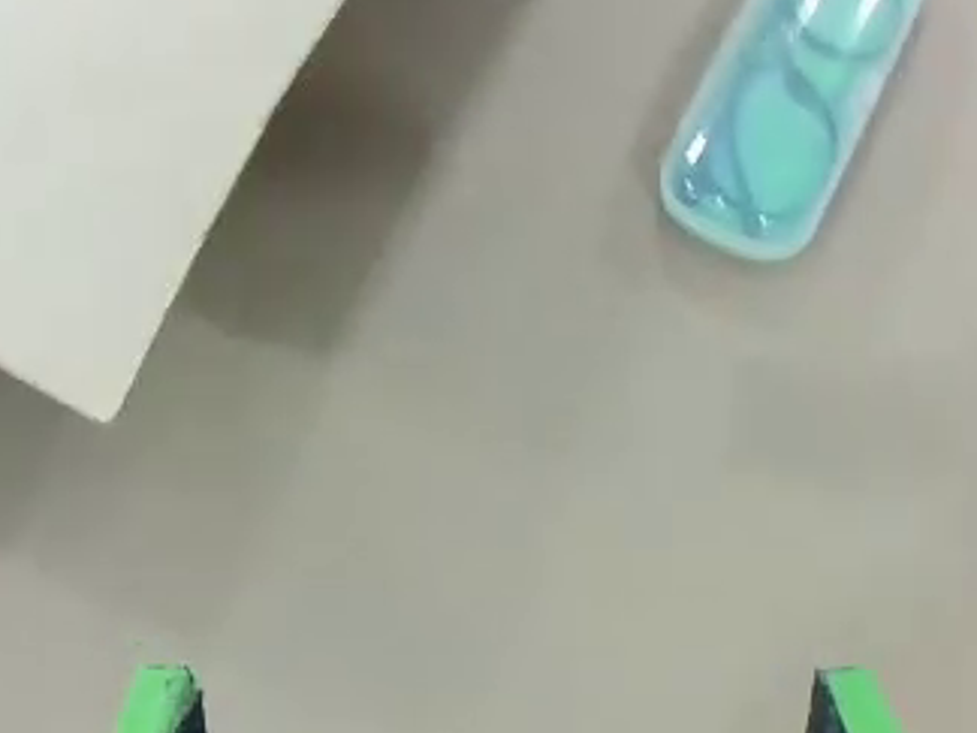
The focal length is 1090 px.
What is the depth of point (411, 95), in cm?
40.8
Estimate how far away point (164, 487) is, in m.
0.40
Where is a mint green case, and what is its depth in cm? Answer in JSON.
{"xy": [806, 58], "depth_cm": 38.0}
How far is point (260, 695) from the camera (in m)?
0.39
